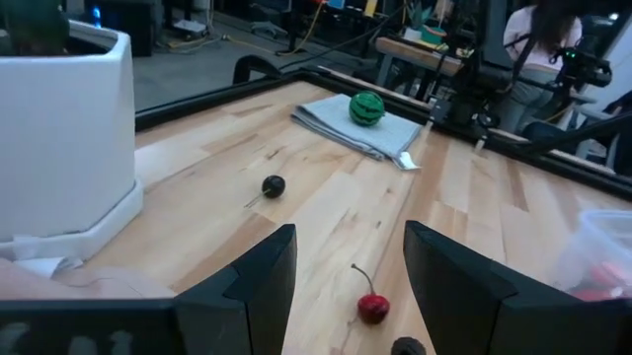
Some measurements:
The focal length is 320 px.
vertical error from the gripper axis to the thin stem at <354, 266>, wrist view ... down by 113 mm
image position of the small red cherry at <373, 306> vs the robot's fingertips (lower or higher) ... lower
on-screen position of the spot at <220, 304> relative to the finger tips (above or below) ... below
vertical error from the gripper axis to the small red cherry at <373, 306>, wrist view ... down by 114 mm
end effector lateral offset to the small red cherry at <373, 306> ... right by 30 mm
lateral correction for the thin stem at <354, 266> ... right
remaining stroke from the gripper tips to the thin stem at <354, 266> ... 143 mm
